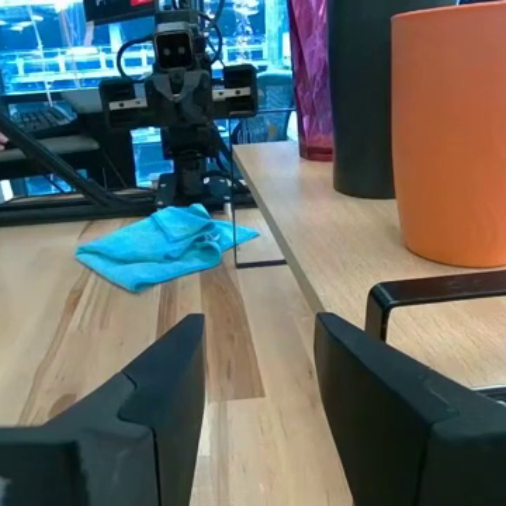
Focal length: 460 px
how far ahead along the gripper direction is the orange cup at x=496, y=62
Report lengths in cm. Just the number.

7.5

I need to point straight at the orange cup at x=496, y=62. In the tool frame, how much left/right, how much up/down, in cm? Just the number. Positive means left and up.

(-8.5, 6.3)

